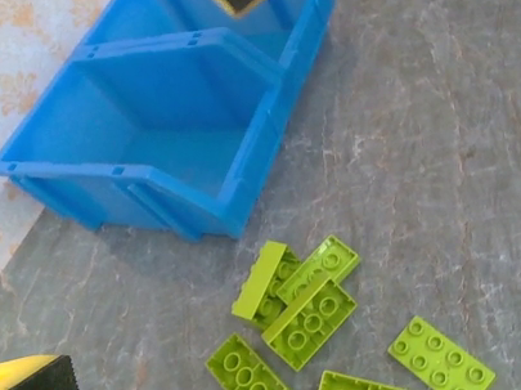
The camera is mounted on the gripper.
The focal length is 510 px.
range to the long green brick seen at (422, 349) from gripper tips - 25.7 centimetres
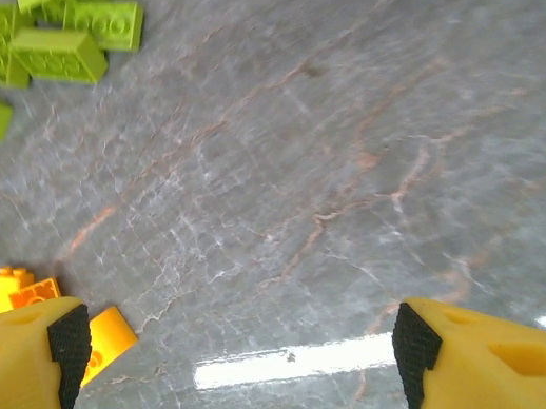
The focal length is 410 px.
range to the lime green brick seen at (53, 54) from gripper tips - 26.7 centimetres
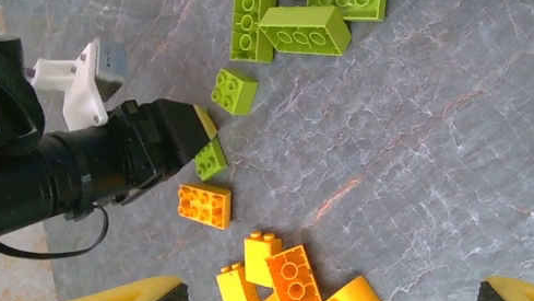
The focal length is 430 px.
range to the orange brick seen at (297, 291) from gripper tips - 26.3 centimetres
